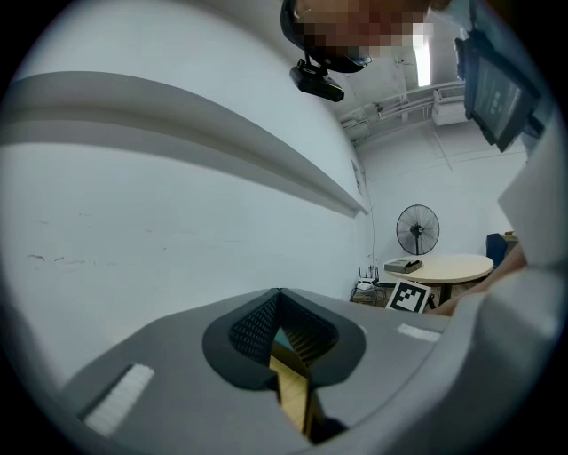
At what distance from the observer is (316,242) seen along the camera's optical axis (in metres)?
1.012

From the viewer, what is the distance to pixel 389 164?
2.169 m

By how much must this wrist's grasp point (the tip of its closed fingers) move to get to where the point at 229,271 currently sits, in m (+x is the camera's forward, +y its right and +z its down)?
(0.375, -0.209, 0.127)

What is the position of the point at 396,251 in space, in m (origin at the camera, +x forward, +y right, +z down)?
(2.041, 2.169, 0.509)

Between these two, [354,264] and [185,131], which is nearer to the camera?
[185,131]

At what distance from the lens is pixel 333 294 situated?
114.3 cm

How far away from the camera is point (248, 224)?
582 mm

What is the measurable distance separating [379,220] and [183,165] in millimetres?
2975

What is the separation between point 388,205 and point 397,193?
30.8cm

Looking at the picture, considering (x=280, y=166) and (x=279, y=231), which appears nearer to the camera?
(x=279, y=231)

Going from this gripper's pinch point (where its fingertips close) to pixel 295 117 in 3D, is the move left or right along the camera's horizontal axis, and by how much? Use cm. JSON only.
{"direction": "right", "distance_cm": 8.7}

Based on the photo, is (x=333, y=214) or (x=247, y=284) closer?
(x=247, y=284)

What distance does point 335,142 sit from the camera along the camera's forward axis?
4.459 feet

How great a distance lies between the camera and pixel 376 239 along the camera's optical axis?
2295 millimetres

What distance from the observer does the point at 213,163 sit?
492mm

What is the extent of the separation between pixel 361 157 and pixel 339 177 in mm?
2159

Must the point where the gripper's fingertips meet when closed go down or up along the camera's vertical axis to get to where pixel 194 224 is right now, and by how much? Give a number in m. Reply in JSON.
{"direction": "up", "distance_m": 0.055}

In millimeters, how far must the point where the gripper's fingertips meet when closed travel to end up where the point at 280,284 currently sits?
623

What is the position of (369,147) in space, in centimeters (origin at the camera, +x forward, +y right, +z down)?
(241.4, 197.0, -173.8)

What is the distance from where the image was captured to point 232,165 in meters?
0.557

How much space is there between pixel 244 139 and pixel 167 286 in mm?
647

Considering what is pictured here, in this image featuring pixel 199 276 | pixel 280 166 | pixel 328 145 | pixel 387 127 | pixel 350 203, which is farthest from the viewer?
pixel 387 127

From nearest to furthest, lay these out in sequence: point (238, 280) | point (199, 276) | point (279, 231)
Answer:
point (199, 276)
point (238, 280)
point (279, 231)

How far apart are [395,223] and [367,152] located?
164.2 cm

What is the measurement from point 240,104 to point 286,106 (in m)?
0.408

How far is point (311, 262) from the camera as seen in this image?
3.011 feet

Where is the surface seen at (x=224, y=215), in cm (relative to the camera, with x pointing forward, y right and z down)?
(50.4, -22.6, -3.8)
